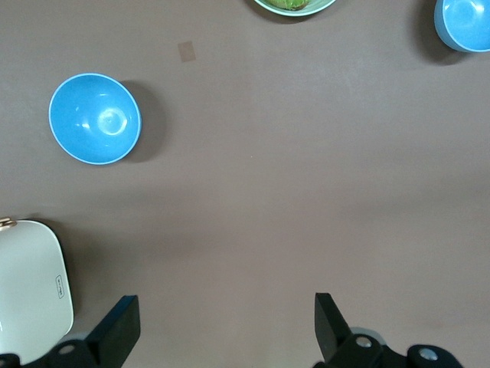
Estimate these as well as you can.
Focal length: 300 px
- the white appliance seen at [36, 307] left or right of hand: left
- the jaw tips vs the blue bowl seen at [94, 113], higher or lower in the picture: lower
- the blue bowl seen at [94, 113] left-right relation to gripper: left
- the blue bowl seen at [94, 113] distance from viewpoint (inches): 19
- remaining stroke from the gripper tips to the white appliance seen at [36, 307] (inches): 11
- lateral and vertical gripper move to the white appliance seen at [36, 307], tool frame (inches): 12 left; 6 down
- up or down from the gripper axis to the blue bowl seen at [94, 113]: up
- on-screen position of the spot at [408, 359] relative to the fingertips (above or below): below
